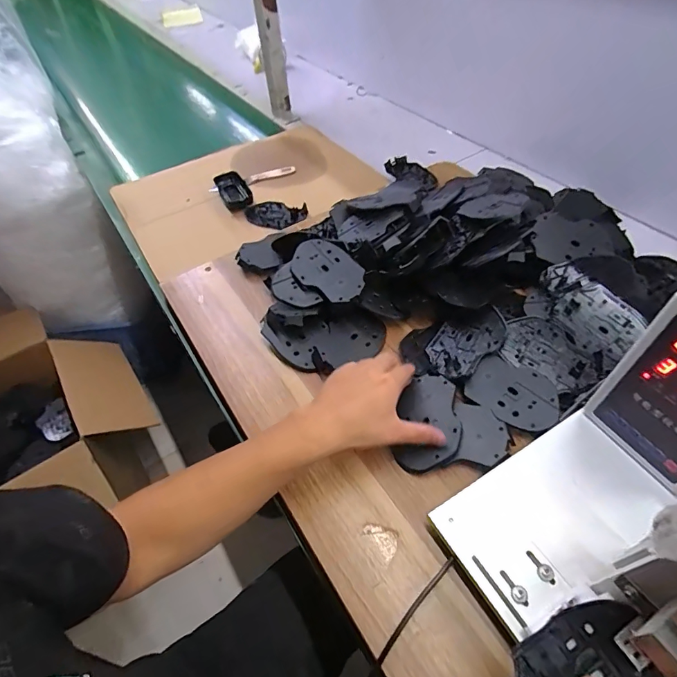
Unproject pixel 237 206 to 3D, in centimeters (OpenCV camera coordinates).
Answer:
(-19.2, -25.0, 79.5)

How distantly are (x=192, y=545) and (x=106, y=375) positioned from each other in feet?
2.79

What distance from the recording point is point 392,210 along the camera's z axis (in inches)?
26.19

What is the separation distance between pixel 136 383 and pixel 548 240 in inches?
38.86

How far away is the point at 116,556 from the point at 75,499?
2.27 inches

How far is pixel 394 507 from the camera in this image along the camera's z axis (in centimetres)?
41.9

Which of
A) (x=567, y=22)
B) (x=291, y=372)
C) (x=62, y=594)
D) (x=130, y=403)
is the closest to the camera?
(x=62, y=594)

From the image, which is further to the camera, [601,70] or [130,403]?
[601,70]

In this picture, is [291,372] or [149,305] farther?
[149,305]

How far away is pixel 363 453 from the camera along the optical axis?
44.7 cm

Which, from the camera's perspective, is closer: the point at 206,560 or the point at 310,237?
the point at 310,237

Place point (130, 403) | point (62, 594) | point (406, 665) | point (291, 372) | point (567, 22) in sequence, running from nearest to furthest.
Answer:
point (62, 594), point (406, 665), point (291, 372), point (130, 403), point (567, 22)

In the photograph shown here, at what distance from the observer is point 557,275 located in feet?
1.83

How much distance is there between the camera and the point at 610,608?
299 mm

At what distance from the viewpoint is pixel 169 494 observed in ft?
1.23

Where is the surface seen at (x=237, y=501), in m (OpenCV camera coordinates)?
(-0.093, 0.149, 0.381)

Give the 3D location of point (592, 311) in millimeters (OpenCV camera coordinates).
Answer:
(305, -32, 501)

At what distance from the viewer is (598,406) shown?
0.43 m

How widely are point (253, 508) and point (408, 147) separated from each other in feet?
3.99

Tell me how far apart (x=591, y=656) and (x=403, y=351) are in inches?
13.47

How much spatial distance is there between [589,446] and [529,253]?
273 millimetres

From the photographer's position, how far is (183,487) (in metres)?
0.38

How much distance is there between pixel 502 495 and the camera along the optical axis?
397 millimetres
